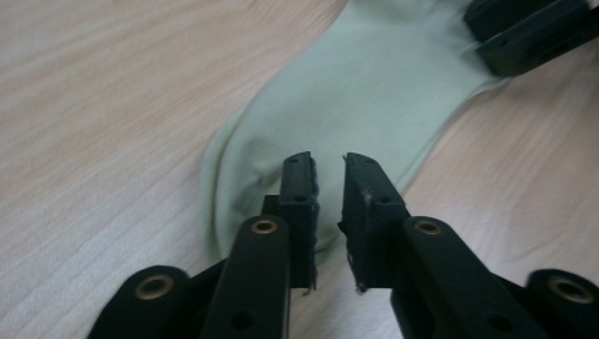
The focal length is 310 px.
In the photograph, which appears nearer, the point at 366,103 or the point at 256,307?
the point at 256,307

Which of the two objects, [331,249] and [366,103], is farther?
[366,103]

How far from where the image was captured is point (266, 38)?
0.16 meters

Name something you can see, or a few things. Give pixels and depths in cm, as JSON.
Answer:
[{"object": "pale green sock", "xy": [368, 92], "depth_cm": 14.4}]

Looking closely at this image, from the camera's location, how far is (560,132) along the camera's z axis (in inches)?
6.24

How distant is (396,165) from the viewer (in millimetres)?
128

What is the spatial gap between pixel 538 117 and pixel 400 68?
0.08 m

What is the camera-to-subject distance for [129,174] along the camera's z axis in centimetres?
12.8

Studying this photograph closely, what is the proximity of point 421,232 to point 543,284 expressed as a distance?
0.91 inches

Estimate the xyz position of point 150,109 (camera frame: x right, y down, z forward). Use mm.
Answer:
(-69, -28, 141)

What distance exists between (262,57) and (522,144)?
0.457ft

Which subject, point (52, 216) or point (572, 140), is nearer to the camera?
point (52, 216)

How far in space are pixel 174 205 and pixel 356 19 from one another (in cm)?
13.4

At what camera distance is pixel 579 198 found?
5.68 inches

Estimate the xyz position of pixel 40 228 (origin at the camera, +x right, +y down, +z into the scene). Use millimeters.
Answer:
(-100, 22, 117)

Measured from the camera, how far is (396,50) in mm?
159

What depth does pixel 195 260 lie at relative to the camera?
114 mm

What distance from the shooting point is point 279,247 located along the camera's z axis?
65mm
